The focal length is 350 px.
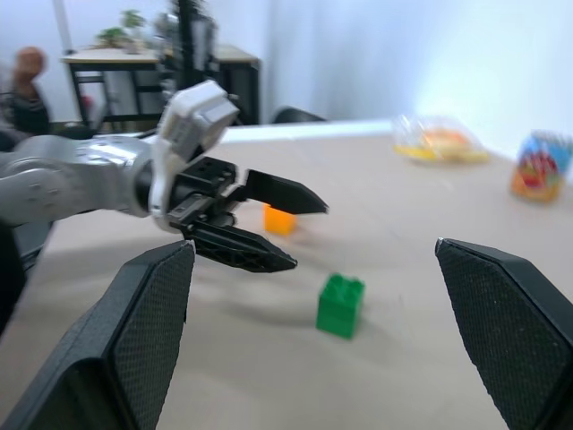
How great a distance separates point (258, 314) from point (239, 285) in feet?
0.135

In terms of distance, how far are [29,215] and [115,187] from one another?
0.068m

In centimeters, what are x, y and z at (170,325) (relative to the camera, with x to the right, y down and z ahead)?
(-2.6, 2.5, 8.1)

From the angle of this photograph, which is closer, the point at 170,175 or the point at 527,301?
the point at 527,301

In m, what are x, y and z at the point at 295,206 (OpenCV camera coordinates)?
(0.011, -0.007, 0.303)

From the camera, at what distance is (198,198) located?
10.05 inches

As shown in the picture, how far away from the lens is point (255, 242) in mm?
226

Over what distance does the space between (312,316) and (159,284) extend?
0.233 metres

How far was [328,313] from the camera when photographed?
270 mm

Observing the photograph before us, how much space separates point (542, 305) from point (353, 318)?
0.682ft

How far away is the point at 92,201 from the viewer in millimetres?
281

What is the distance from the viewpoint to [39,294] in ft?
1.021

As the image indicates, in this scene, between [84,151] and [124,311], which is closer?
[124,311]

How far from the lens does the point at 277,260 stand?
225 mm

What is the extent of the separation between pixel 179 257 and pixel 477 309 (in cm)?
7.2

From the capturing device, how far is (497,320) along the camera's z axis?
0.074 m

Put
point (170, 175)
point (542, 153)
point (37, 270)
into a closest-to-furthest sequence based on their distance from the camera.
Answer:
point (170, 175) < point (37, 270) < point (542, 153)

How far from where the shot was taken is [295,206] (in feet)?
0.995

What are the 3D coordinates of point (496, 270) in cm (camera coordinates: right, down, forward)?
(4.6, 1.2, 7.5)

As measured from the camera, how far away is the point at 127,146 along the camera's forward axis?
279 millimetres

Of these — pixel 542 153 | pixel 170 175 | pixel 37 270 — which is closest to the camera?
pixel 170 175

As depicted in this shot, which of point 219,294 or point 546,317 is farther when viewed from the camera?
point 219,294
